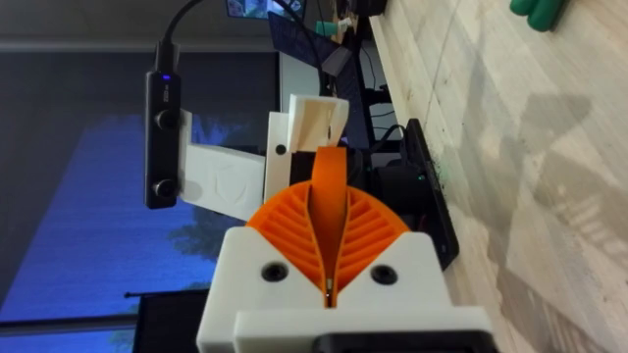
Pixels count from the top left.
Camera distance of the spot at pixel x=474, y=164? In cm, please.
35.3
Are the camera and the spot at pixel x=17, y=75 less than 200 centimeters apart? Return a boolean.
False
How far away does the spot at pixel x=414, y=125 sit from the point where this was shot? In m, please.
0.491
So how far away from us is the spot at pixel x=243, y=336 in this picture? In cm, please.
9.1
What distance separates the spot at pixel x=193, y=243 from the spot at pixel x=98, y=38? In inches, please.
80.4
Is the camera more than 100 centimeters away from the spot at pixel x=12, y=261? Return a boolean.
True
